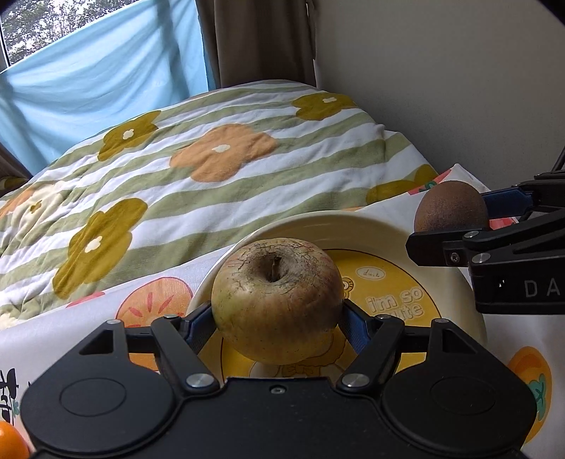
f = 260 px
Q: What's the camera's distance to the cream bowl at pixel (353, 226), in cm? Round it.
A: 20 cm.
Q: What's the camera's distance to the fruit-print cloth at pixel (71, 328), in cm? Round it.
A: 19 cm.
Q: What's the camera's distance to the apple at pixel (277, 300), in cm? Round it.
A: 11 cm.
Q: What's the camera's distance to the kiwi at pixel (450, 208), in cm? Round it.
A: 12 cm.
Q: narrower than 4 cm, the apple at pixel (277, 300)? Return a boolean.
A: False
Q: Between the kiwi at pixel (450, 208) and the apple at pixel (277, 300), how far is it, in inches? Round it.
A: 4 in.
